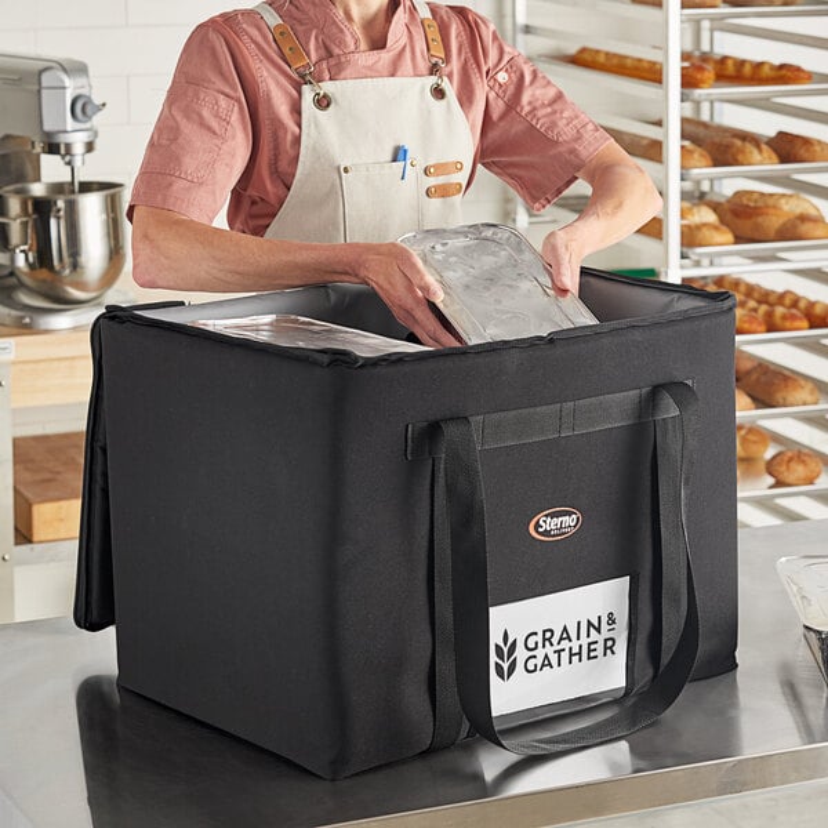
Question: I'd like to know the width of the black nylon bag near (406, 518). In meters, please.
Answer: Approximately 0.451 meters.

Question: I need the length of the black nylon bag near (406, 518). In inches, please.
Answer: Approximately 25.2 inches.

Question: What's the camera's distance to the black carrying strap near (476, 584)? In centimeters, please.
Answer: 232.9 centimeters or so.

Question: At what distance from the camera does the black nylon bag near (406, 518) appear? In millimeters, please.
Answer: Looks like 2329 millimeters.

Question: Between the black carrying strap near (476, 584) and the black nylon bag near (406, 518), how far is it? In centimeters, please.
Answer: Around 9.2 centimeters, point to point.

